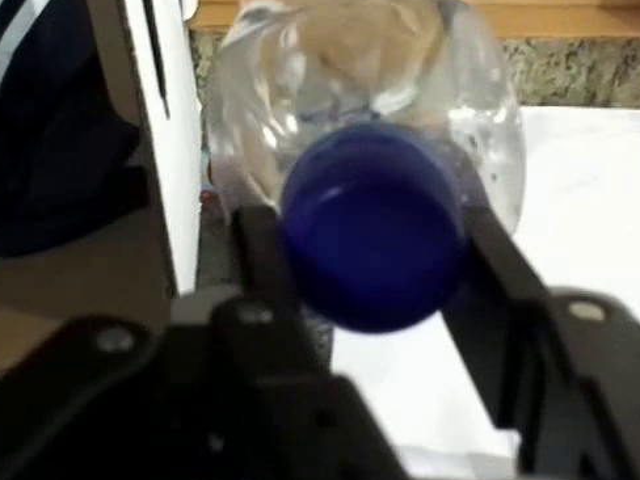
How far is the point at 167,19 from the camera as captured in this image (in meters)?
0.533

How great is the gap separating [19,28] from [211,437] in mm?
414

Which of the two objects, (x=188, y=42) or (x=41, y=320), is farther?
(x=188, y=42)

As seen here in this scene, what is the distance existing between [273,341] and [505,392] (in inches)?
1.65

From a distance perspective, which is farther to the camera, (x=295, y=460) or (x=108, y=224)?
(x=108, y=224)

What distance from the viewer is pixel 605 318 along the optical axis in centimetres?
13.4

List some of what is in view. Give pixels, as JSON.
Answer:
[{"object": "held bottle", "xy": [367, 41]}]

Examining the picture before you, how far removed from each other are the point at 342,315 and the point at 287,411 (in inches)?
2.24

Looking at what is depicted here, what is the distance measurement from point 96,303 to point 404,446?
20.8 centimetres

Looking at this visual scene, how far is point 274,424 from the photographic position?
9.8 cm

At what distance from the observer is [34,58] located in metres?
0.494

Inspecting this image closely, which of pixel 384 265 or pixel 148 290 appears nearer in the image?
pixel 384 265

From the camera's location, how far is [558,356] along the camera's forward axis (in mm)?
126

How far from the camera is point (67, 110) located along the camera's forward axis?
0.524 meters

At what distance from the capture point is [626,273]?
1.678 feet

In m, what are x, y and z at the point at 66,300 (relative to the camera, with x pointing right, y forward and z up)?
(-0.147, 0.545, -0.035)

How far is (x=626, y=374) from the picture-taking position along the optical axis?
11.7 centimetres

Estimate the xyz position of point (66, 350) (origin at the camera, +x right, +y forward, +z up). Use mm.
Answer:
(-31, 115, -14)
